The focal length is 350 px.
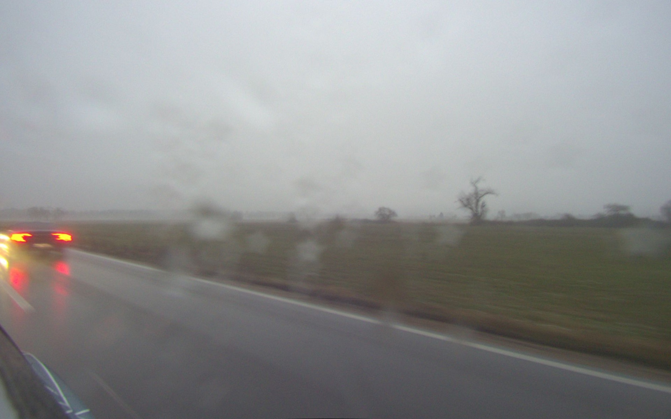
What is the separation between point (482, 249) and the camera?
29.5 meters

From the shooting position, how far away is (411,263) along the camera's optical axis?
20.0 m

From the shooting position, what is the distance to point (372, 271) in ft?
58.1

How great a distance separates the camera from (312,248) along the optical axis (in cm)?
3034

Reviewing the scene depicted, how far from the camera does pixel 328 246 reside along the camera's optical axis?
32.7 meters

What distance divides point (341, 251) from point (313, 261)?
7314 millimetres

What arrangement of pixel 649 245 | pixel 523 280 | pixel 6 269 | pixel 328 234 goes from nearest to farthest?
pixel 6 269, pixel 523 280, pixel 649 245, pixel 328 234

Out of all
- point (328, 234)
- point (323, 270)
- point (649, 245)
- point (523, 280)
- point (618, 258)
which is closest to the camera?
point (523, 280)

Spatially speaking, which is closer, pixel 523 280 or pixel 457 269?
pixel 523 280

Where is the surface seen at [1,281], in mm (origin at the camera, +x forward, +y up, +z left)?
(8393, -1717, 7911)

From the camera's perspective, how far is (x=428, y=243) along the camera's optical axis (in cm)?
3706

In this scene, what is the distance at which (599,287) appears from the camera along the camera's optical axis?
42.9 ft

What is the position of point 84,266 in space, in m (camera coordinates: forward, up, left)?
(11.45, -1.85, 8.09)

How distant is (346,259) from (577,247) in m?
22.6

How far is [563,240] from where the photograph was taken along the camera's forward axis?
37807 mm

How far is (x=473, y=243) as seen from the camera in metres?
35.3

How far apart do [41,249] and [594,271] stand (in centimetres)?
2373

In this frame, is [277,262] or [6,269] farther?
[277,262]

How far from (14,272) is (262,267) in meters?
10.7

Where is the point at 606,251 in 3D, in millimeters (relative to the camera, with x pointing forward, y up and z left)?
(27074, -3267, -21421)

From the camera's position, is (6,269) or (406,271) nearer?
(6,269)

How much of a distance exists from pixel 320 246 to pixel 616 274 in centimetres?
2183

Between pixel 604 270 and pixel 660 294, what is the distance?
5729 mm
